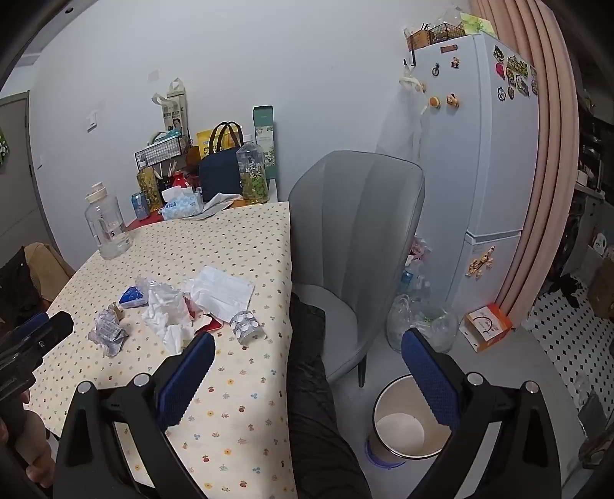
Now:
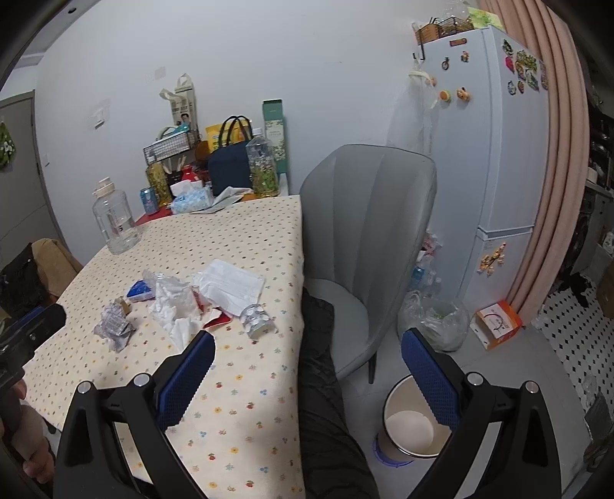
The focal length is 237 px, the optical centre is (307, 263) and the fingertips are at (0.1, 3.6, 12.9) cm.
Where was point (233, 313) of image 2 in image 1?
[223, 319]
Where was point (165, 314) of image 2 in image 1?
[157, 321]
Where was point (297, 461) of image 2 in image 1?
[288, 462]
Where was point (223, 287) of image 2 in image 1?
[213, 294]
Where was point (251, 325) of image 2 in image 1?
[241, 331]
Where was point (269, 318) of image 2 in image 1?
[258, 324]
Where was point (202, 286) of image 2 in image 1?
[193, 293]
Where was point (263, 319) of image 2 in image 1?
[253, 325]
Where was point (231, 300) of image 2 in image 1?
[222, 307]
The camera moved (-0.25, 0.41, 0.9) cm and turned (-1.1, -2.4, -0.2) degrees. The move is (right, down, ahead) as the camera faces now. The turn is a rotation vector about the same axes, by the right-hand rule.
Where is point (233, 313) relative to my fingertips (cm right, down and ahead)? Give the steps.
Same point in image 1: (223, 319)
Lens distortion: small
With the camera's turn undone = (223, 319) rotated by (1.1, 2.4, 0.2) degrees = (234, 313)
Parallax in x = 234 − 233 = 1 px, too small to triangulate
Depth by eye ≈ 31.1 cm
Right of the camera ≈ -10.3 cm
Down from the camera ≈ 6.9 cm
From the fingertips = (right, down, depth) − fingertips = (-10.3, 6.9, 31.1) − (0.1, 3.6, 12.9) = (-10.4, 3.3, 18.2) cm
Would closing now pinch that exact spot? no
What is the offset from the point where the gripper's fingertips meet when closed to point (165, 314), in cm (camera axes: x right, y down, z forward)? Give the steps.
Same point in image 1: (157, 321)
Lens distortion: too large to triangulate
Depth by eye ≈ 26.7 cm
Right of the camera ≈ -18.9 cm
Down from the camera ≈ 6.9 cm
From the fingertips = (right, down, depth) − fingertips = (-18.9, 6.9, 26.7) − (0.1, 3.6, 12.9) = (-19.0, 3.3, 13.8) cm
Would closing now pinch that exact spot? no
